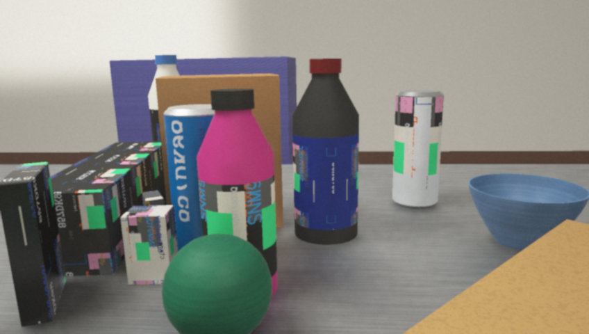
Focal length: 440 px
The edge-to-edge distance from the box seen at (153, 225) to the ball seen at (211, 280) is 0.052 m.
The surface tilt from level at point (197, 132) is 90 degrees.
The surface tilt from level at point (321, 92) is 61 degrees.
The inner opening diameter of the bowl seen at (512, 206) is 0.097 m.
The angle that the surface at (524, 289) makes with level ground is 0 degrees.
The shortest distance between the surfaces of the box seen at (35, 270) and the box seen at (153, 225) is 0.048 m.
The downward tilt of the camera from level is 13 degrees.
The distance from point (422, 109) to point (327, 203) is 0.164 m.
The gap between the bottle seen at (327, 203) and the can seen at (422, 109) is 0.086 m.
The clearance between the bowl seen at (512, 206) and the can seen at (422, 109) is 0.062 m.
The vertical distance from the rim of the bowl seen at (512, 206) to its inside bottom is 0.050 m.
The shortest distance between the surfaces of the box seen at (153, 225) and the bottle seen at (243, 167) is 0.030 m.
